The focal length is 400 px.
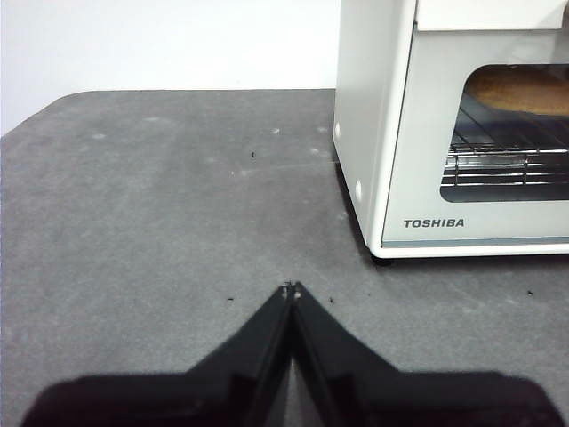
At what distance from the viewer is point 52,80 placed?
0.680 meters

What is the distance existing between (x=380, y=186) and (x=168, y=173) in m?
0.269

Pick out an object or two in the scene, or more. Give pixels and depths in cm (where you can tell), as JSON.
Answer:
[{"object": "oven", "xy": [444, 133], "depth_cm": 23.4}, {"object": "corn", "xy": [520, 88]}]

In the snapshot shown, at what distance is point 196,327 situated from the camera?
0.871 ft

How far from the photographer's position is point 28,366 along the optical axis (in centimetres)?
24.1

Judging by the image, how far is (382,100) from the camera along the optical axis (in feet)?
0.775

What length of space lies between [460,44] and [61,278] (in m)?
0.307

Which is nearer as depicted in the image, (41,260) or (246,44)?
(41,260)

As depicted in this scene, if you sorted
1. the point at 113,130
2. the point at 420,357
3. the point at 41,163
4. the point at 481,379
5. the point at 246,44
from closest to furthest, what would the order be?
1. the point at 481,379
2. the point at 420,357
3. the point at 41,163
4. the point at 113,130
5. the point at 246,44

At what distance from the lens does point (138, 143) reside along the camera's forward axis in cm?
51.0

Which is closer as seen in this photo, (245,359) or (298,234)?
(245,359)

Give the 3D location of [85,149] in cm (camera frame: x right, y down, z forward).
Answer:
(-25.1, -7.8, 49.5)

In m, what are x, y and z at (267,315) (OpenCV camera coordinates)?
(-0.006, 0.026, 0.104)

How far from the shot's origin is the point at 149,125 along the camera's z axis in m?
0.561

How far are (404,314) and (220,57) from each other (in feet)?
1.825

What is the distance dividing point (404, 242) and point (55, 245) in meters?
0.282

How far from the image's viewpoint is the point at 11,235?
35.0cm

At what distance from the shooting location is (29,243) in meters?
0.340
